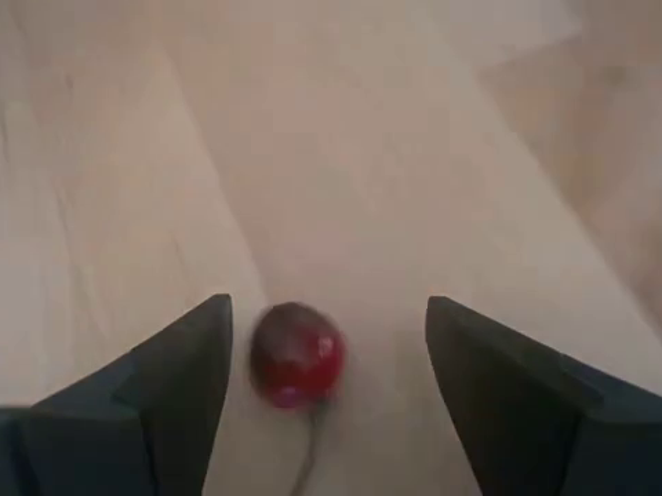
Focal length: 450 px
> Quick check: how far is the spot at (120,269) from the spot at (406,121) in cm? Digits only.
10.0
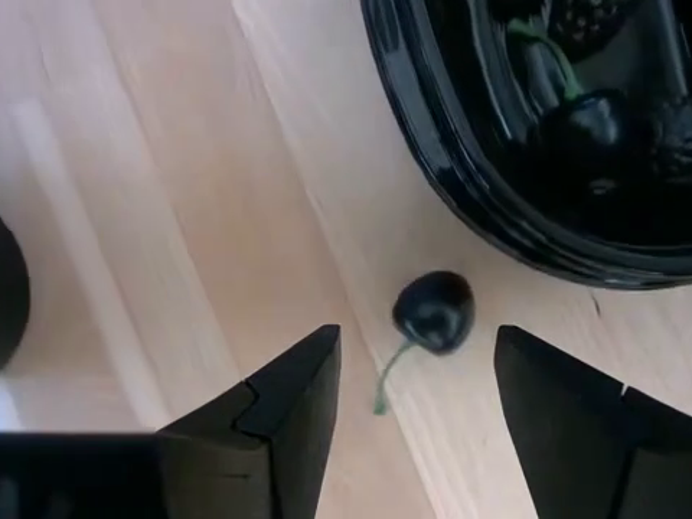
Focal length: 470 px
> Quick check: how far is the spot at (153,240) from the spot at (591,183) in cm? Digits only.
14.6
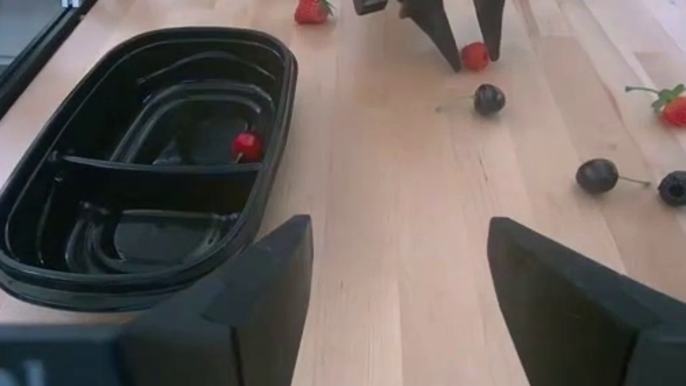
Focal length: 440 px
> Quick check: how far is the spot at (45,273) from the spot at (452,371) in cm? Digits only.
21.3
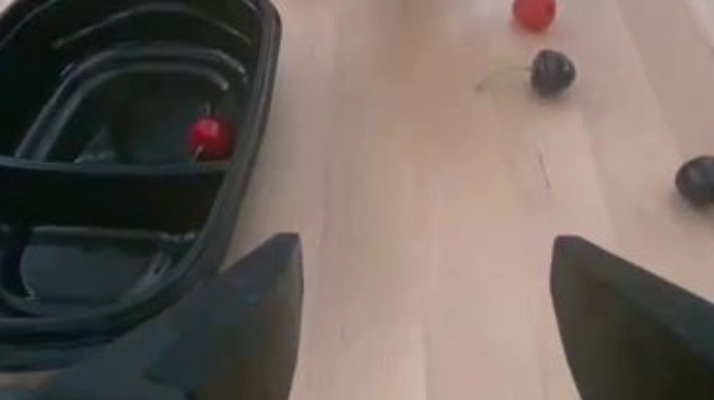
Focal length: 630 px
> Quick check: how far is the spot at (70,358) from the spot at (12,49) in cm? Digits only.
18.8
